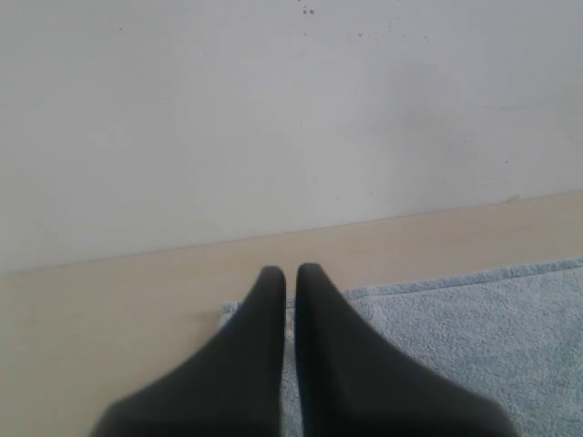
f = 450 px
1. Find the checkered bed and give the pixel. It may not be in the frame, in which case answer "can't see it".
can't see it
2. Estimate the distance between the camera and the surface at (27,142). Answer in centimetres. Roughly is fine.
63 cm.
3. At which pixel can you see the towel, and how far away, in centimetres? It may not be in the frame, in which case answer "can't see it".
(473,328), 44 cm
